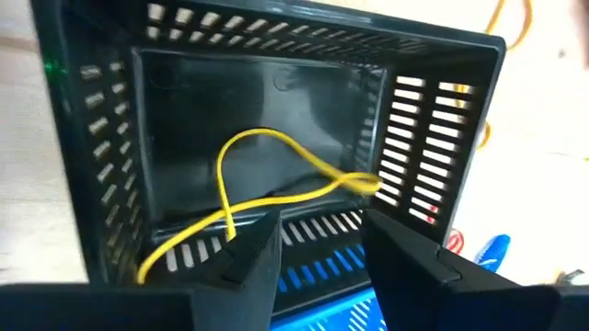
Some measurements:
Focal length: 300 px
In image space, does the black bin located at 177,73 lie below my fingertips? No.
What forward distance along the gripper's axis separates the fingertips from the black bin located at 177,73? Still 2.7 cm.
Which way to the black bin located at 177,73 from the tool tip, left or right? Left!
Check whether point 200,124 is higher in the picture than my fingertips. Yes.
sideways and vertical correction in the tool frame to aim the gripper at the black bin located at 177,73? It's 5.8 cm to the left and 5.1 cm up.
